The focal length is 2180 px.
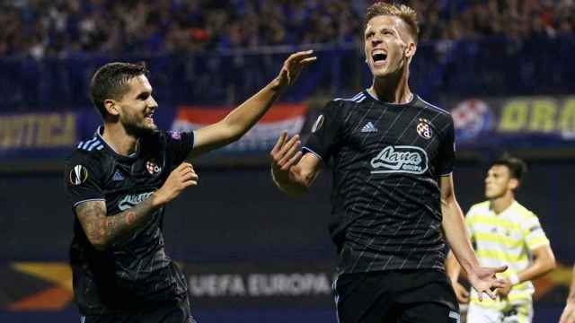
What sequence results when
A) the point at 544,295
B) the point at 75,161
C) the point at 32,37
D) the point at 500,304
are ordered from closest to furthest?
the point at 75,161 < the point at 500,304 < the point at 544,295 < the point at 32,37

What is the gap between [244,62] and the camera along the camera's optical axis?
3297 cm

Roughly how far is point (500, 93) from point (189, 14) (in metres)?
8.14

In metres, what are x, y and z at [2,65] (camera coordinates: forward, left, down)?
(34.69, 4.55, -1.54)

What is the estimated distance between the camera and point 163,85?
33.8 metres

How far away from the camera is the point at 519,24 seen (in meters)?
32.2

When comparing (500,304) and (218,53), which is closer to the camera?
(500,304)

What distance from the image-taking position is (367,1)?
3509 centimetres

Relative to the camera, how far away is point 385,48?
11187 millimetres

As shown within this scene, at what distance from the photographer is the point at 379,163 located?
35.9 feet

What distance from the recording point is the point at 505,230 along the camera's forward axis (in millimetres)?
17422

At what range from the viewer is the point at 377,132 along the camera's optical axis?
36.3 ft

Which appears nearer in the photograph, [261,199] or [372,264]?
[372,264]

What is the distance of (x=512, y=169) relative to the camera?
18.0 m

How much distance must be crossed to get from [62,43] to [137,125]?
2798cm

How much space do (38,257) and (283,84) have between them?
2320 centimetres

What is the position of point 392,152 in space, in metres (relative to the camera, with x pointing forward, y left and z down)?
(11.00, -0.53, -0.04)

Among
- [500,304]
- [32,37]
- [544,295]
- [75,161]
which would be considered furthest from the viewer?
[32,37]

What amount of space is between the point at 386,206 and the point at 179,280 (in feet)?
3.85

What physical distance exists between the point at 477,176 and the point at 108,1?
10.5 metres

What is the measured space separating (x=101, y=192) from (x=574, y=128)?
67.6 feet

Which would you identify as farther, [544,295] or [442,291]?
[544,295]

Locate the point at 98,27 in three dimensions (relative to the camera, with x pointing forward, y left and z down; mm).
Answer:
(38562, 3353, -2381)
